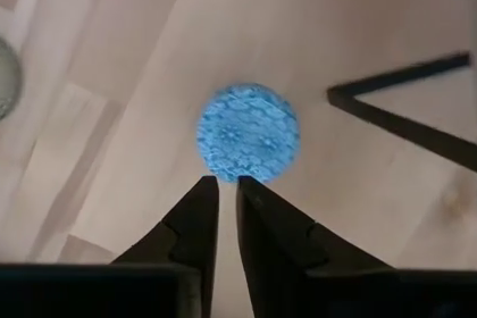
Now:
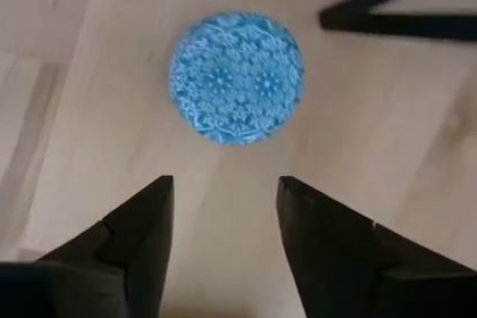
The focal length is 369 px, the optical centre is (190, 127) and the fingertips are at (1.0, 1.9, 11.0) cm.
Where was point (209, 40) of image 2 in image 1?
[226, 104]
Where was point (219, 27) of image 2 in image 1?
[234, 96]
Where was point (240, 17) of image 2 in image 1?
[251, 90]
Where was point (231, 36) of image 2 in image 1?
[243, 104]
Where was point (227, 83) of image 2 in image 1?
[236, 137]
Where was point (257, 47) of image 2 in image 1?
[263, 113]
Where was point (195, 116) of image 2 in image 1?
[208, 158]
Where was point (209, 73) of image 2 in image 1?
[223, 128]
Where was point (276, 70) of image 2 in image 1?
[276, 133]
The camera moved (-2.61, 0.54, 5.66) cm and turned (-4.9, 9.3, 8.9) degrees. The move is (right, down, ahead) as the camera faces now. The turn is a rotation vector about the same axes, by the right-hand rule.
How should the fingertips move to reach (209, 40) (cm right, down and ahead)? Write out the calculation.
In image 1: (226, 104)
Lens distortion: small
Corrected for the turn = (226, 104) rotated by (4.9, -9.3, -8.9) degrees = (160, 72)
Parallax in x = 160 - 209 = -49 px
Pixels from centre = 160 - 190 = -30 px
Depth = (focal length × move right - pixels from centre × move ahead) / parallax = (369 × (-2.61) - (-30) × 5.66) / (-49) = (-963.09 - (-169.8)) / (-49) = -793.29 / (-49) = 16.2 cm
Right of the camera = (x - centre x) × depth / focal length = (209 - 190) × 16.2 / 369 = 0.8 cm
Down from the camera = (y - centre y) × depth / focal length = (40 - 127) × 16.2 / 369 = -3.8 cm
From the fingertips = (right, down, depth) - fingertips = (0.8, -3.8, 16.2) - (1.0, 1.9, 11.0) = (-0.2, -5.7, 5.2) cm
Between the fingers? no
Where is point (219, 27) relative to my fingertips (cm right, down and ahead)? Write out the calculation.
In image 1: (234, 96)
Lens distortion: small
Corrected for the turn = (234, 96) rotated by (4.9, -9.3, -8.9) degrees = (166, 62)
Parallax in x = 166 - 219 = -53 px
Pixels from centre = 166 - 190 = -24 px
Depth = (focal length × move right - pixels from centre × move ahead) / parallax = (369 × (-2.61) - (-24) × 5.66) / (-53) = (-963.09 - (-135.84)) / (-53) = -827.25 / (-53) = 15.6 cm
Right of the camera = (x - centre x) × depth / focal length = (219 - 190) × 15.6 / 369 = 1.2 cm
Down from the camera = (y - centre y) × depth / focal length = (27 - 127) × 15.6 / 369 = -4.2 cm
From the fingertips = (right, down, depth) - fingertips = (1.2, -4.2, 15.6) - (1.0, 1.9, 11.0) = (0.2, -6.1, 4.6) cm
Between the fingers? no
